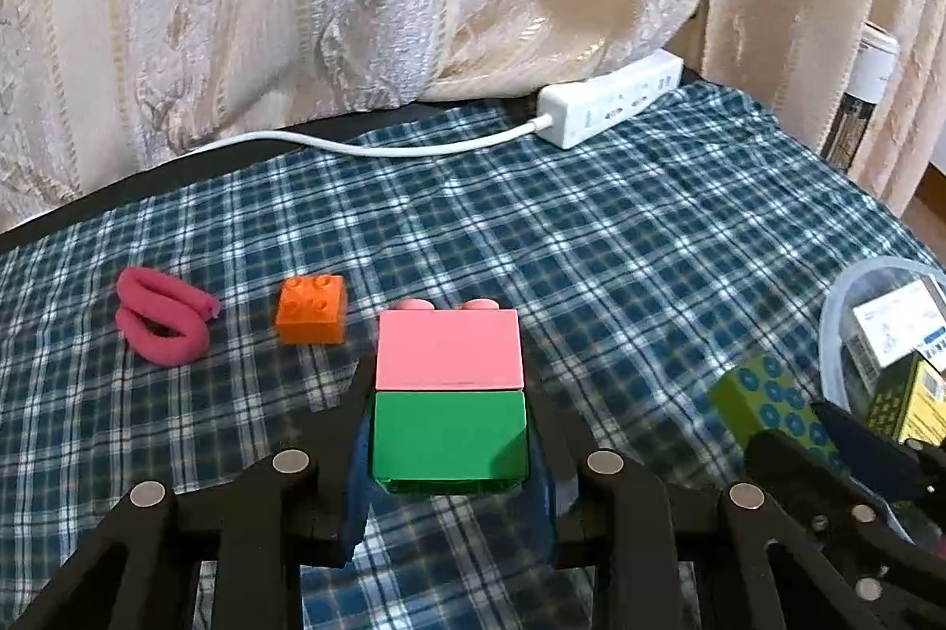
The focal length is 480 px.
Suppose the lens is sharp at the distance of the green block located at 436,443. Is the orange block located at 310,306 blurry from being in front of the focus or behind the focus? Behind the focus
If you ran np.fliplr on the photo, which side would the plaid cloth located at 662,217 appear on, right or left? Left
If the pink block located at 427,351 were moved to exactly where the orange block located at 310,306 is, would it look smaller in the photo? Yes
